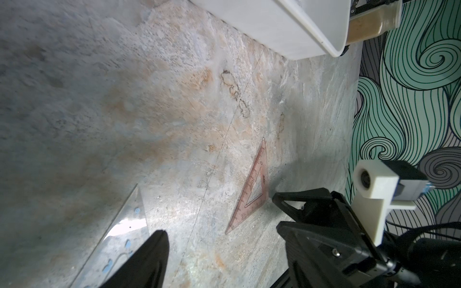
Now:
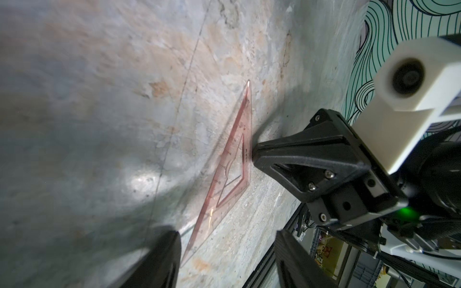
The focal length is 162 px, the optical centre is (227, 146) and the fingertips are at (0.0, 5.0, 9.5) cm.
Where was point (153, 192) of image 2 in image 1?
[202, 198]
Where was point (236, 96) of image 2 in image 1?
[248, 151]
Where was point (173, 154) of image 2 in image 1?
[213, 179]
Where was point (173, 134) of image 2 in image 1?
[214, 168]
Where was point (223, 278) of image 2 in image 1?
[233, 285]
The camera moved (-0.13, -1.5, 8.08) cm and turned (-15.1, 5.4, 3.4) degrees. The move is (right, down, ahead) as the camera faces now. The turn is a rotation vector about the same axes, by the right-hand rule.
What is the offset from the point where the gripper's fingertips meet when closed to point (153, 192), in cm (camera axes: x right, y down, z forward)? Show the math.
Same point in image 1: (202, 198)
Lens distortion: small
Without the rotation = (202, 198) rotated by (15.1, -5.4, -3.4) degrees = (189, 156)
Parallax in x = 189 - 153 = 36 px
Pixels from centre = 189 - 227 = -38 px
Depth = (focal length × move right - pixels from centre × move ahead) / parallax = (162 × (-0.13) - (-38) × 8.08) / 36 = (-21.06 - (-307.04)) / 36 = 285.98 / 36 = 7.9 cm
Right of the camera ≈ -3.6 cm
Down from the camera ≈ 2.1 cm
Offset = (right, down, depth) - fingertips = (-3.6, 2.1, 7.9) - (0.0, 5.0, 9.5) = (-3.6, -2.9, -1.6) cm
Would the fingertips close on that exact spot? no
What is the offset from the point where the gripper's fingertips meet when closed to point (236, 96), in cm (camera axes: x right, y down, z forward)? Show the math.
Same point in image 1: (248, 151)
Lens distortion: small, but non-square pixels can throw off triangulation
Depth ≈ 11.3 cm
Right of the camera ≈ 0.7 cm
Down from the camera ≈ -3.3 cm
Offset = (right, down, depth) - fingertips = (0.7, -3.3, 11.3) - (0.0, 5.0, 9.5) = (0.7, -8.3, 1.8) cm
Would the fingertips close on that exact spot? no
